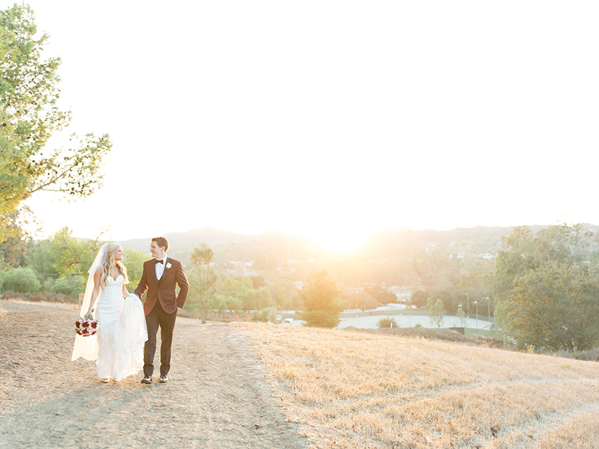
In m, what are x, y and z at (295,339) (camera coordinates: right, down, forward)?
(-0.11, 3.90, 14.05)

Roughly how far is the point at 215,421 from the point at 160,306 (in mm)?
2345

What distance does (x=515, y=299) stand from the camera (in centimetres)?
4091

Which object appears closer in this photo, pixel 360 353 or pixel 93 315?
pixel 93 315

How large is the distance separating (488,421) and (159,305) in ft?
20.8

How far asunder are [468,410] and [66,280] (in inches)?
1735

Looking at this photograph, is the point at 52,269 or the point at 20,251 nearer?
the point at 20,251

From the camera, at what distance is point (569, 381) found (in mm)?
13315

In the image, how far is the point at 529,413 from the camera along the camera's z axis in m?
8.69

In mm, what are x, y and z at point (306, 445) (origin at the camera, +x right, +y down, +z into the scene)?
(88, 2725, 5098)

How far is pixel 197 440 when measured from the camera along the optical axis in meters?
5.01

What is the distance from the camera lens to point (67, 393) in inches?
254

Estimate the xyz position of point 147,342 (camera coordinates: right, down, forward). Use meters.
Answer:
(-2.63, 2.05, 7.23)

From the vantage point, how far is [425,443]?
605 centimetres

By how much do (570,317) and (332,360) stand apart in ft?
113

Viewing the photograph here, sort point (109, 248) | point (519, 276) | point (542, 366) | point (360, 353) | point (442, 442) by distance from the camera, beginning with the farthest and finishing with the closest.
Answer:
point (519, 276)
point (542, 366)
point (360, 353)
point (109, 248)
point (442, 442)

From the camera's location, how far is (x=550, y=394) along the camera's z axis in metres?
10.6

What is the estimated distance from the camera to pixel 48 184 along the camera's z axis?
543 inches

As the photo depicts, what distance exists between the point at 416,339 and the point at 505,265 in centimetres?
3929

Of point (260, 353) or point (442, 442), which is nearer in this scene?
point (442, 442)

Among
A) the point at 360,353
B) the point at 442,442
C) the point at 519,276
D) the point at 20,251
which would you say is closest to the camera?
the point at 442,442

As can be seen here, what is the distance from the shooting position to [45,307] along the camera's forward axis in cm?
2076

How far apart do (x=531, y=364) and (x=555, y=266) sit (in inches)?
1141
